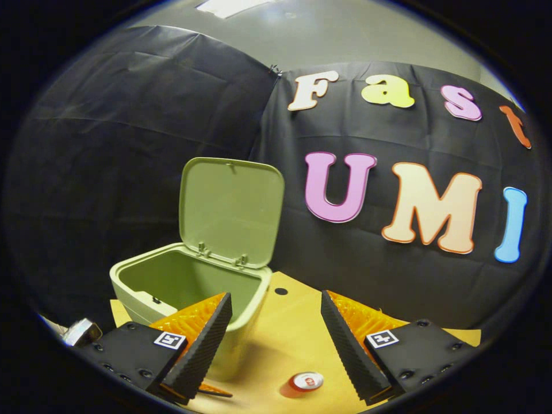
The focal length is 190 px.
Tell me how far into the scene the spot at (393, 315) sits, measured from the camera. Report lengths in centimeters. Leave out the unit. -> 46.3
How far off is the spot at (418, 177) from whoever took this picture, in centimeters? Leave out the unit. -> 47.2
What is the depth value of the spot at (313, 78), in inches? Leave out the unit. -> 33.0
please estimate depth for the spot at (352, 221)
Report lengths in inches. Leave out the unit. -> 25.1
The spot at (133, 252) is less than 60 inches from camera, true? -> yep
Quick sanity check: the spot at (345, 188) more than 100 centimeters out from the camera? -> nope
